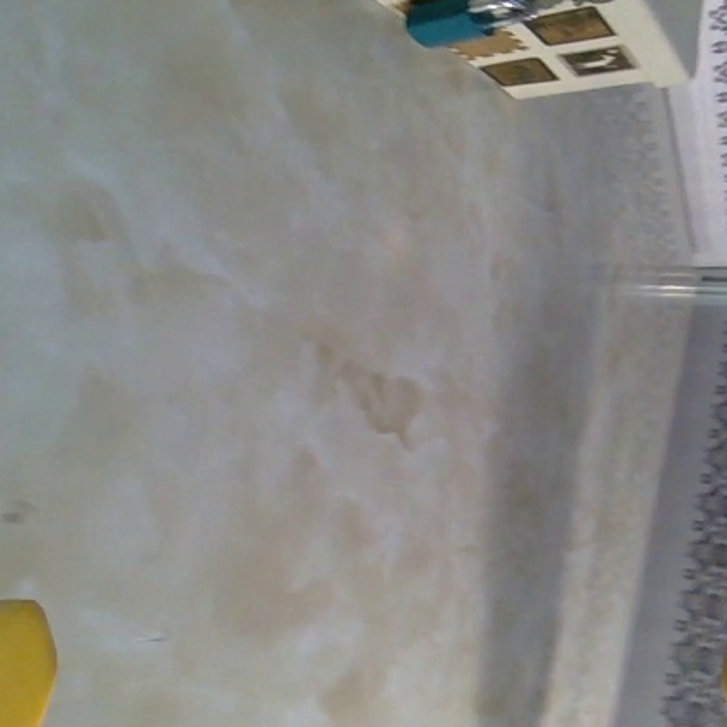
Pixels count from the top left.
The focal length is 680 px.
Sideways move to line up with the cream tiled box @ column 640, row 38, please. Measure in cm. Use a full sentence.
Lining my fingers up with the cream tiled box @ column 640, row 38 takes a sideways move of 9.5 centimeters to the right.
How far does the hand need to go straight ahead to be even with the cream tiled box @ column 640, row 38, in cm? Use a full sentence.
In the pointing direction, the distance still to close between the jaws and the cream tiled box @ column 640, row 38 is 21.6 centimeters.
